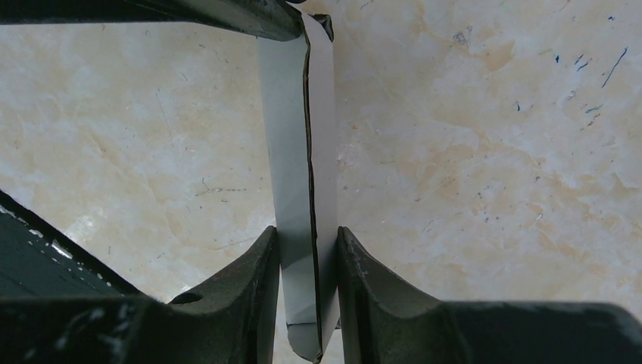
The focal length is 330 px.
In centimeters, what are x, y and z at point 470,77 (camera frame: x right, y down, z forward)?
(9.0, -6.4, 19.6)

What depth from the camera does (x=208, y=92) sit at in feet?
0.615

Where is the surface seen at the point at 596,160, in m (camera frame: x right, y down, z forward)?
(0.188, -0.016, 0.221)

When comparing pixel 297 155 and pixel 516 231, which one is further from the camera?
pixel 516 231

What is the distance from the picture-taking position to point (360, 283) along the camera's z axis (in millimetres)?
81

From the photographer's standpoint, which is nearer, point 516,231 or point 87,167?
point 87,167

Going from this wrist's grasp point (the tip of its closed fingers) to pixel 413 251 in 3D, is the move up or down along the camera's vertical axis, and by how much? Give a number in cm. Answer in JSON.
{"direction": "down", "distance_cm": 2.8}

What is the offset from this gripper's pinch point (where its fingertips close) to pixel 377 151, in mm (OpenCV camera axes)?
(39, -41, 58)

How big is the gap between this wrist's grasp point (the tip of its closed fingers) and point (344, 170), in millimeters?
70

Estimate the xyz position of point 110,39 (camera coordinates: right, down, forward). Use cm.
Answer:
(-11.4, -7.8, 17.4)

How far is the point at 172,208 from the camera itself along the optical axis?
0.688 feet

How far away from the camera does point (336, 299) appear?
13.6 centimetres

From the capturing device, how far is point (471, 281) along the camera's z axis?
0.248 metres

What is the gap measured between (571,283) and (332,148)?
9.92 inches

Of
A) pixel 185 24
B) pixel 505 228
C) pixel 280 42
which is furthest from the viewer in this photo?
pixel 505 228

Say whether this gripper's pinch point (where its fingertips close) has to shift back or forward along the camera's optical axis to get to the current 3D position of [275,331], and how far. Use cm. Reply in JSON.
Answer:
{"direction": "back", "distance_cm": 5.5}

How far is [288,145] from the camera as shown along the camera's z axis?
0.383 feet

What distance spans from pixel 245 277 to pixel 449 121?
16.8 cm

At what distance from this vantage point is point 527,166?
0.716 ft

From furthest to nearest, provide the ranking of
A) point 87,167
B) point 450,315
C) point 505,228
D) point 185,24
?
point 505,228 → point 87,167 → point 185,24 → point 450,315

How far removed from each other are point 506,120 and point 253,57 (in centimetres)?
16.1

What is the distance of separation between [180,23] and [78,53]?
0.191 feet

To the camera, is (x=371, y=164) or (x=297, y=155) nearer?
(x=297, y=155)

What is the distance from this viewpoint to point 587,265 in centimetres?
25.1

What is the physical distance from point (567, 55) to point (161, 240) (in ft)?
0.919

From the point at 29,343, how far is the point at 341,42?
0.603ft

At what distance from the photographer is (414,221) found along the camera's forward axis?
226 millimetres
